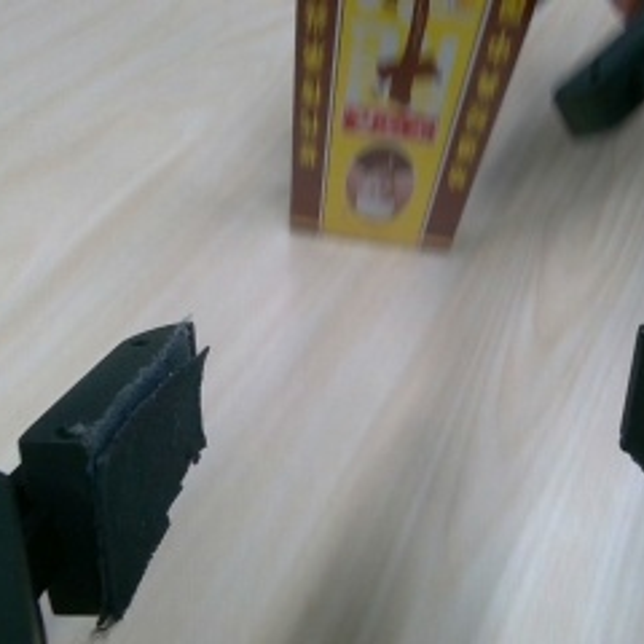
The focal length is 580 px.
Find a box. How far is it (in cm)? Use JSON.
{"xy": [403, 60], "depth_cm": 16.2}
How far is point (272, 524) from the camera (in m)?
0.154
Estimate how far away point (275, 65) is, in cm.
27.0
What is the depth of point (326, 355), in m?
0.185
